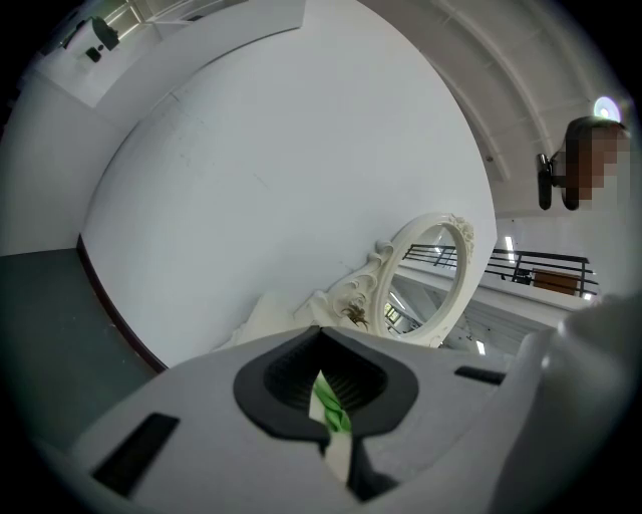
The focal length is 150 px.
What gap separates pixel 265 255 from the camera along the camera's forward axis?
475mm

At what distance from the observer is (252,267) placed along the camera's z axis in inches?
18.49

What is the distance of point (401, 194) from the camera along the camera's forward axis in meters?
0.549

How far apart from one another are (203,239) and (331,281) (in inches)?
18.25

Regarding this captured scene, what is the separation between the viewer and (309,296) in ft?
1.694

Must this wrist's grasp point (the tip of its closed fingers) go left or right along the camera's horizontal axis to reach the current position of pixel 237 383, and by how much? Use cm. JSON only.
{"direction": "left", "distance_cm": 4.1}

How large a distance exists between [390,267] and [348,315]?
0.226m

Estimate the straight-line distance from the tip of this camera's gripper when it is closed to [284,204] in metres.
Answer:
0.438

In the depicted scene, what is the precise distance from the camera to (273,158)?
44.6cm

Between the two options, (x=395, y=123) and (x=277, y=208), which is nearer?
(x=277, y=208)

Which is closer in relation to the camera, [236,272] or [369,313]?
[236,272]

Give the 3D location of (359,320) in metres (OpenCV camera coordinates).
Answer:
(0.122, 0.210, 0.445)

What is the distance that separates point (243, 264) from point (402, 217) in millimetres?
621

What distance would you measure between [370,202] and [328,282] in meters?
0.331

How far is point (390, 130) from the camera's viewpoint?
0.514 metres

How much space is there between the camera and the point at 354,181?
0.507m

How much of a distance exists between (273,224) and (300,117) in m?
0.416

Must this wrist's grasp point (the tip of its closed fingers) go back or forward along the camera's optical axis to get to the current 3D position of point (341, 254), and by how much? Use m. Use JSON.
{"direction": "forward", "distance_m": 0.414}

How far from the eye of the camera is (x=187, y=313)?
0.432 m

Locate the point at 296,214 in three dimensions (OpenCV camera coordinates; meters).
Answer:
(-0.079, -0.130, 0.481)

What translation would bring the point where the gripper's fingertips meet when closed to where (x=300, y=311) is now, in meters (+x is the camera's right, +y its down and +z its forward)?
(-0.076, 0.140, 0.375)

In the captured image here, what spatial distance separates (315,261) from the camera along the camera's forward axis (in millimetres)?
509

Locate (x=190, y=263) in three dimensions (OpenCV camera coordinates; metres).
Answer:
(-0.448, 0.032, 0.425)

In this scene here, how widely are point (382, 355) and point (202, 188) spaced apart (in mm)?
615

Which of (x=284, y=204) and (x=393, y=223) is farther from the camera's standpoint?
(x=393, y=223)
